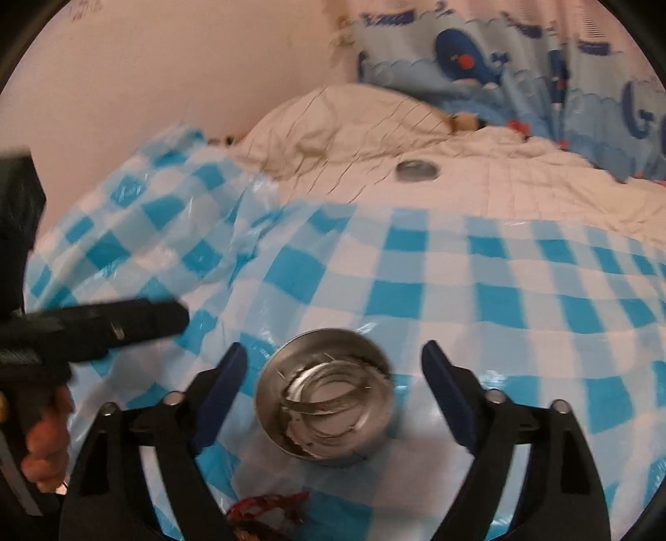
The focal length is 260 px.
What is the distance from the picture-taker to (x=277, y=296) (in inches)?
9.96

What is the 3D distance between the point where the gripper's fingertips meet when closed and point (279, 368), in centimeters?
8.1

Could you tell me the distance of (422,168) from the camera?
529mm

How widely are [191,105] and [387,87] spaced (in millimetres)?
688

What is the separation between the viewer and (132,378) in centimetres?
20.8

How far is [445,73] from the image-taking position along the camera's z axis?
1.994 feet

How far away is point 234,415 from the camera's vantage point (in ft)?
0.602

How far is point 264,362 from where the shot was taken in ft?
0.714

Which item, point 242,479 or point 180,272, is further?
point 180,272

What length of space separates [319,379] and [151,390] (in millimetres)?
198

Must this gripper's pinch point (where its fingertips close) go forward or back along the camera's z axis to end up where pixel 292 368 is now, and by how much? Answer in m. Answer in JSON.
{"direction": "forward", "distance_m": 0.068}

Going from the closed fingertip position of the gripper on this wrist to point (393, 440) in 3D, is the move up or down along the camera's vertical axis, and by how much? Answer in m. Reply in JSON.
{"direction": "down", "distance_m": 0.081}

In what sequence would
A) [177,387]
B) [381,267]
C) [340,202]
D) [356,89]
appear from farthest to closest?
[356,89], [340,202], [381,267], [177,387]

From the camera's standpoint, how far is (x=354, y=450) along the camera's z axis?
122 mm

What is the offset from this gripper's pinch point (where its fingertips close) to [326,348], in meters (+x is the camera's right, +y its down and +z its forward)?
(-0.008, 0.018, 0.067)

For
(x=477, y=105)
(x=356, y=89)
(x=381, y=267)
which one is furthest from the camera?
(x=356, y=89)

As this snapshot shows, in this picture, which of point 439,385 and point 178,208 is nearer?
point 439,385

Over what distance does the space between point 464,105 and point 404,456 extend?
3.258 feet

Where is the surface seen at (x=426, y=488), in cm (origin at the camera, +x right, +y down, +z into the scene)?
(6.0, 13.6, 11.6)

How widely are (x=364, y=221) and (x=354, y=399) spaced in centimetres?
25.4

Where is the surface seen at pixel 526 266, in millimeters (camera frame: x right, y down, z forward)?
(235, -15, 248)

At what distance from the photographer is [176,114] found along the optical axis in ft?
1.742

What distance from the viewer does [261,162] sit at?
1.856 feet

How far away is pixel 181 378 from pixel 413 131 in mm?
846

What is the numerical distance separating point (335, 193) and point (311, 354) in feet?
1.283

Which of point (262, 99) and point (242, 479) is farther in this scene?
point (262, 99)

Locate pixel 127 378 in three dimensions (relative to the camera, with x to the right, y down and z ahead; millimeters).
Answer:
(-237, 113, 205)
